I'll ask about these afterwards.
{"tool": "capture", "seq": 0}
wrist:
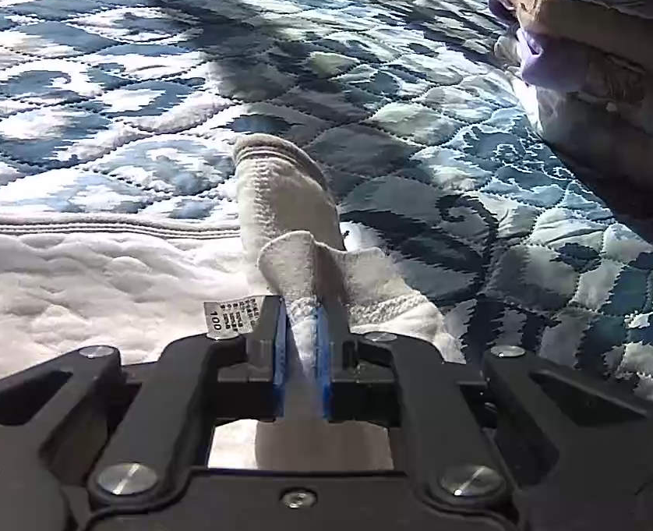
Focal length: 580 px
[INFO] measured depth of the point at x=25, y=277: 18.9cm.
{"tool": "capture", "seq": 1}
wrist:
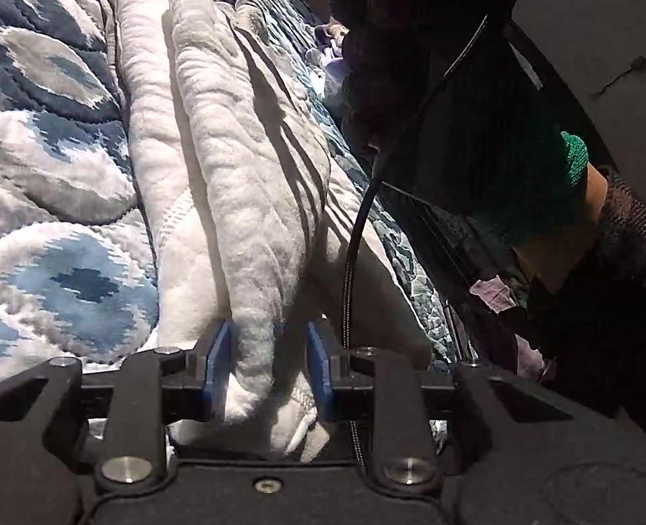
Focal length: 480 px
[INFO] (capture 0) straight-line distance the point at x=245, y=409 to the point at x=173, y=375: 1.6cm.
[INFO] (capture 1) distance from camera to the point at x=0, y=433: 6.0cm.
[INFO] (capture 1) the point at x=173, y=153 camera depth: 18.0cm.
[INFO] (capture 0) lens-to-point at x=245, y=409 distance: 9.9cm.
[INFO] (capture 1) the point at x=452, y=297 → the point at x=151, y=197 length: 62.0cm.
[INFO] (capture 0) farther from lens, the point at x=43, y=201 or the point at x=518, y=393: The point at x=43, y=201.
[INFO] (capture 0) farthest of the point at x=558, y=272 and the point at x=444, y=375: The point at x=558, y=272.
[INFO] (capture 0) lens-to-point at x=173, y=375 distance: 8.9cm.
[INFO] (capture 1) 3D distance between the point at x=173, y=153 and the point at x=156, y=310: 6.4cm.
